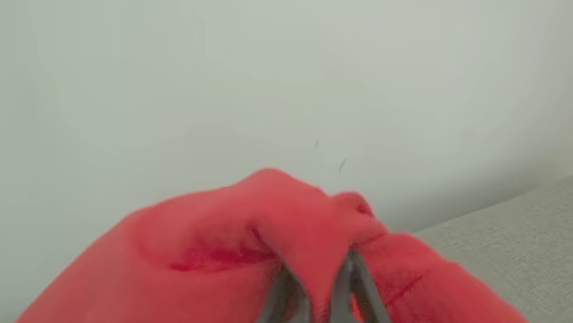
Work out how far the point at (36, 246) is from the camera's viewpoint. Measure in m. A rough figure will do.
roughly 0.41 m

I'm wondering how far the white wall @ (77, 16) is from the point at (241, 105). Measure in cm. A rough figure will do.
roughly 13 cm

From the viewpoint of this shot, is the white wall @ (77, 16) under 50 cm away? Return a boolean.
true

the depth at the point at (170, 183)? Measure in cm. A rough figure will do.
roughly 42 cm

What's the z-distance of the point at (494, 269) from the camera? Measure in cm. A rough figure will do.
roughly 41 cm

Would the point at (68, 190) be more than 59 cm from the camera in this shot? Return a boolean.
false

